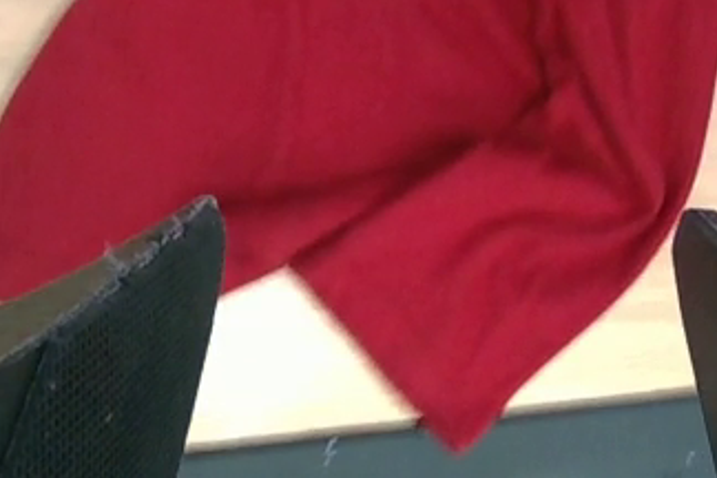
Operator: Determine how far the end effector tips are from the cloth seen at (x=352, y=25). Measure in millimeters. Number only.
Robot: 273
